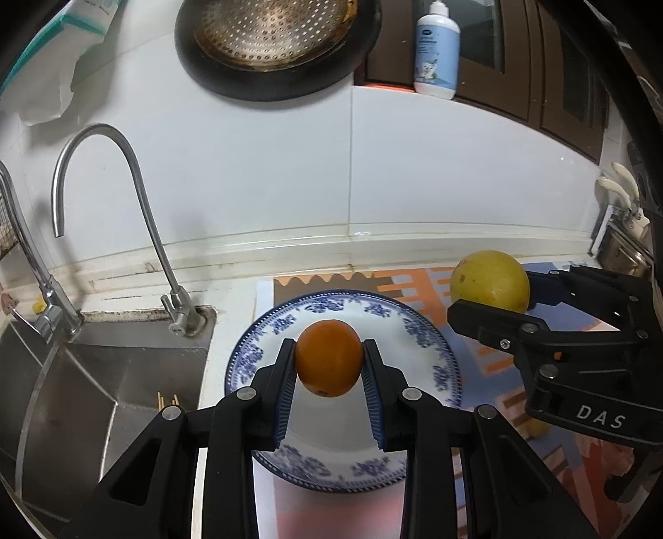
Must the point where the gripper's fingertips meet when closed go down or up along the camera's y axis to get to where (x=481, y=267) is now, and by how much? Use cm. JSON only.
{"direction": "up", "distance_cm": 4.3}

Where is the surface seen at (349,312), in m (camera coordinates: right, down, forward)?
(0.024, 0.035, 0.288)

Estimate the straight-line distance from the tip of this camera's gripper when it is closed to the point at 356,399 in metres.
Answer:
0.108

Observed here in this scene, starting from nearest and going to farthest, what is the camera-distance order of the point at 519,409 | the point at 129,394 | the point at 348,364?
the point at 348,364 < the point at 519,409 < the point at 129,394

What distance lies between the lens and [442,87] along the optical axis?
237mm

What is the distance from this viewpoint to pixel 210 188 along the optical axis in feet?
0.935

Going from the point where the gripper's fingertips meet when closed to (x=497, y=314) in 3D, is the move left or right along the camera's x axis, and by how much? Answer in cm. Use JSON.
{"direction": "right", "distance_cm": 7.8}

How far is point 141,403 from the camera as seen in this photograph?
20.4 centimetres

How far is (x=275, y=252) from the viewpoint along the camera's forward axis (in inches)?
13.42

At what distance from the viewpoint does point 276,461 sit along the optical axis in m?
0.155

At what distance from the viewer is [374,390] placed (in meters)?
0.088

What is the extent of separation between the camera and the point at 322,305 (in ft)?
0.963

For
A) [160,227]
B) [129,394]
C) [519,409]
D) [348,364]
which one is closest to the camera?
[348,364]

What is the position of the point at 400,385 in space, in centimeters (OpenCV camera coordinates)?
(2.7, 3.9, 8.6)

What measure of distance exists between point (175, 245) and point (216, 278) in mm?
82

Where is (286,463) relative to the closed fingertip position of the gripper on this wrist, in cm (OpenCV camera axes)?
(-3.2, 10.2, 2.4)

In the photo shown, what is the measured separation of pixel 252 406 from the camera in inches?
2.88

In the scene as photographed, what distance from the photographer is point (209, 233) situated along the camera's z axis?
32.4 centimetres

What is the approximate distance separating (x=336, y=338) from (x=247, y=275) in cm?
27.4

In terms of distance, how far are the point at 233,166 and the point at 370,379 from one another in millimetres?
284

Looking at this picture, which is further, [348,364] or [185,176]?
[185,176]

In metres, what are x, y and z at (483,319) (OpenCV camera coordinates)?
(0.074, 0.018, 0.105)

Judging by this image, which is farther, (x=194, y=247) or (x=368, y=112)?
(x=194, y=247)

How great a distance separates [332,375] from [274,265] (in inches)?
10.64

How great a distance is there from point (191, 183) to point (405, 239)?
30.4cm

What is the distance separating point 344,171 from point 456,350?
0.250 m
